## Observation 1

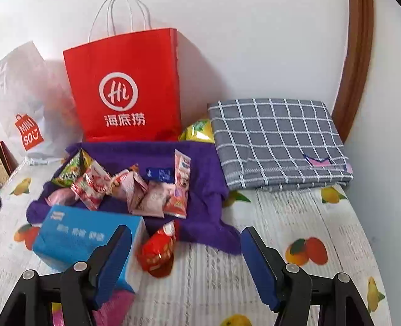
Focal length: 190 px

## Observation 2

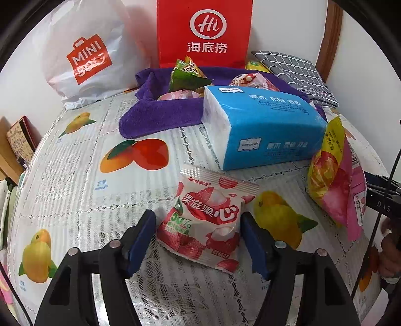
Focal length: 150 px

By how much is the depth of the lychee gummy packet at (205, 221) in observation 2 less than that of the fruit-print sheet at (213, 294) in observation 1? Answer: 97 mm
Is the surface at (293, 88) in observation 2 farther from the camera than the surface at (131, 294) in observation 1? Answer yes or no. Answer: Yes
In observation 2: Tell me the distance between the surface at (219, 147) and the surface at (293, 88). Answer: 303 mm
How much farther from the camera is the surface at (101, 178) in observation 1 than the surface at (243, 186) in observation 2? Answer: 199 mm
